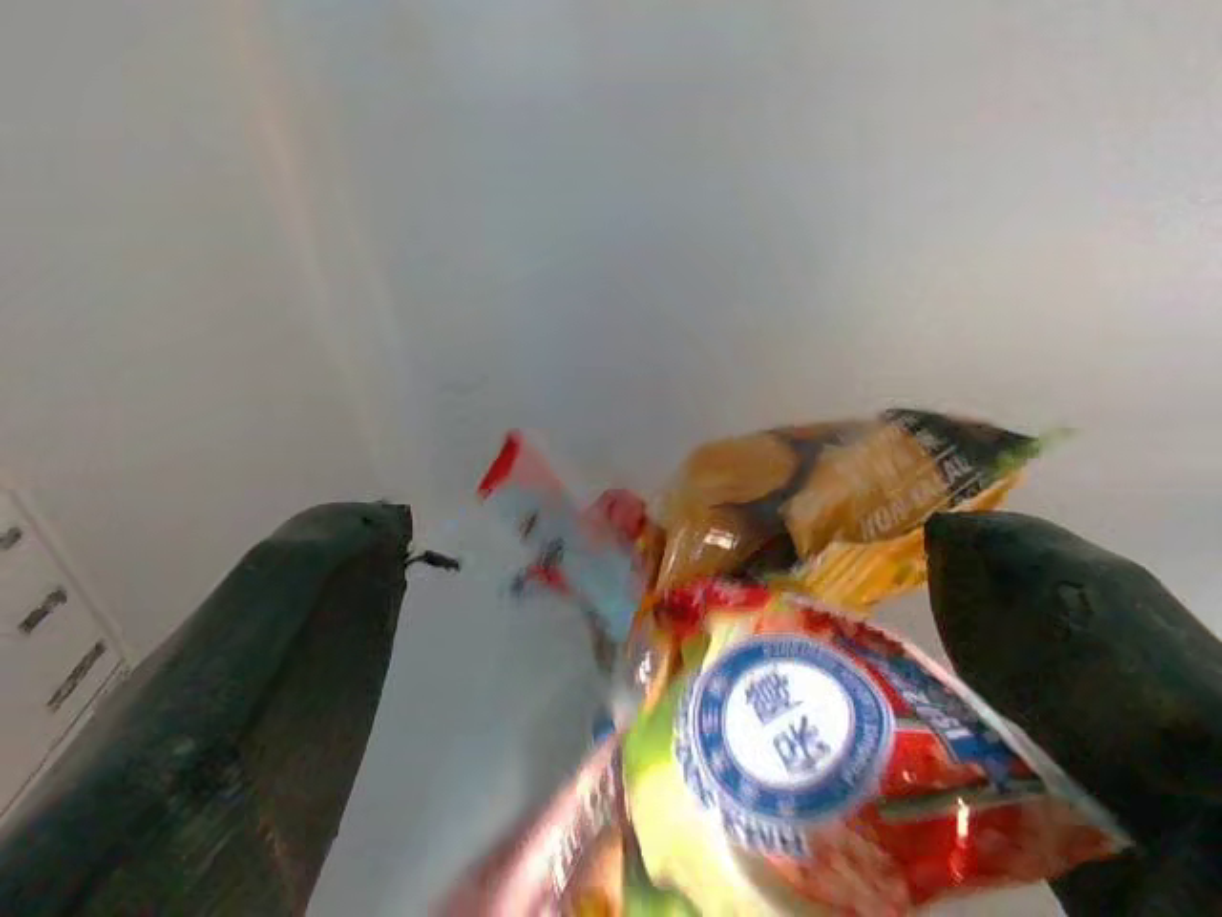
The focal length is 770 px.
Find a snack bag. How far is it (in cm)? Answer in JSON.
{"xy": [812, 772], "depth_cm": 6.8}
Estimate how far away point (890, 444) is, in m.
0.101
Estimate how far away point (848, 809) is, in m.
0.066
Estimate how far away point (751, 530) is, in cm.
9.5
